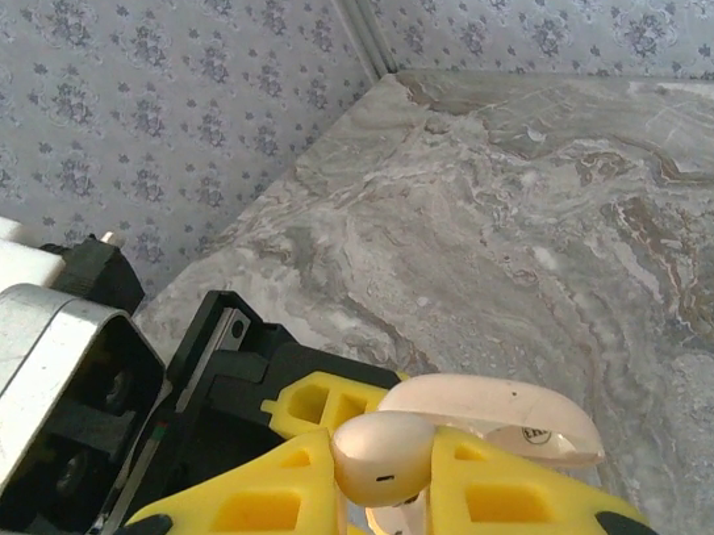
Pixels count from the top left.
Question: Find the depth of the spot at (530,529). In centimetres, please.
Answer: Looks like 6.0 centimetres.

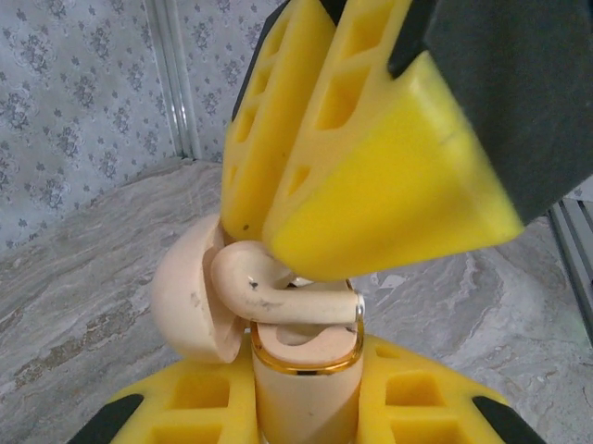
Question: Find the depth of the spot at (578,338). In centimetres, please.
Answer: Looks like 36.7 centimetres.

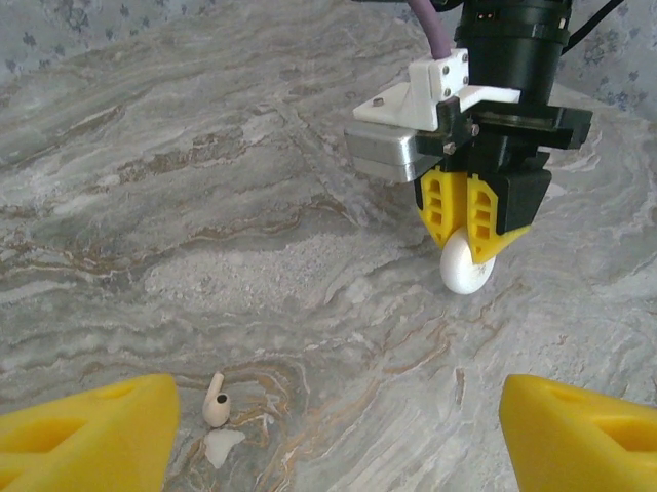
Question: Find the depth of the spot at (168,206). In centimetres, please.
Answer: Looks like 32.3 centimetres.

